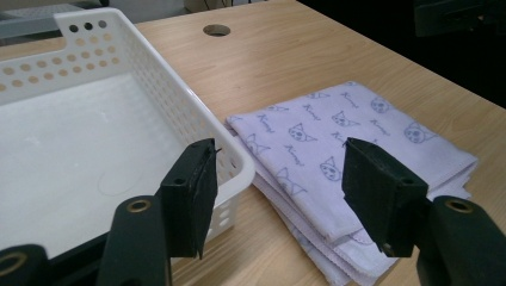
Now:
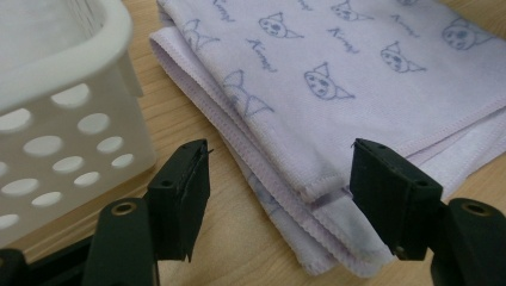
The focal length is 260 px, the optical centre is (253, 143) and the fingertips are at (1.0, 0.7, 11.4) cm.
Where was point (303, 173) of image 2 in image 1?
[327, 226]
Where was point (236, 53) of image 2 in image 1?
[280, 155]
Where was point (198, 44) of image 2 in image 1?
[258, 151]
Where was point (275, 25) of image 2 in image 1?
[298, 132]
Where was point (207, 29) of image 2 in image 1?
[260, 139]
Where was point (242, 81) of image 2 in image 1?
[288, 174]
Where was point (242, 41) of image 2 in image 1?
[282, 146]
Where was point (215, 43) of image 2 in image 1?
[268, 150]
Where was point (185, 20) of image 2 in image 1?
[247, 135]
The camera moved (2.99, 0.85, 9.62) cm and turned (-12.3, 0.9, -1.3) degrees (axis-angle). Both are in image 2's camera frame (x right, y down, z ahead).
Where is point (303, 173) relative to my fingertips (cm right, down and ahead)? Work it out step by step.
Match in image 1: (327, 226)
Lens distortion: small, but the shift is too small to rely on once the turn is undone
Depth ~ 10.0 cm
Right of the camera = (x - centre x) * depth / focal length = (303 - 253) * 10.0 / 260 = 1.9 cm
Down from the camera = (y - centre y) * depth / focal length = (173 - 143) * 10.0 / 260 = 1.2 cm
From the fingertips = (right, down, depth) - fingertips = (1.9, 1.2, 10.0) - (1.0, 0.7, 11.4) = (0.9, 0.5, -1.4) cm
Is that point where the fingertips would close? yes
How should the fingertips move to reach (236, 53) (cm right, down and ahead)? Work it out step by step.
Match in image 1: (280, 155)
Lens distortion: small
Corrected for the turn = (280, 155) rotated by (12.3, -0.9, 1.3) degrees = (277, 99)
Shift in y = 99 - 53 = 46 px
Pixels from centre = 99 - 143 = -44 px
Depth = (focal length * move down - pixels from centre * move ahead) / shift = (260 * 0.85 - (-44) * 9.62) / 46 = (221 - (-423.28)) / 46 = 644.28 / 46 = 14.0 cm
Right of the camera = (x - centre x) * depth / focal length = (236 - 253) * 14.0 / 260 = -0.9 cm
Down from the camera = (y - centre y) * depth / focal length = (53 - 143) * 14.0 / 260 = -4.8 cm
From the fingertips = (right, down, depth) - fingertips = (-0.9, -4.8, 14.0) - (1.0, 0.7, 11.4) = (-1.9, -5.5, 2.6) cm
Is that point where the fingertips would close? no
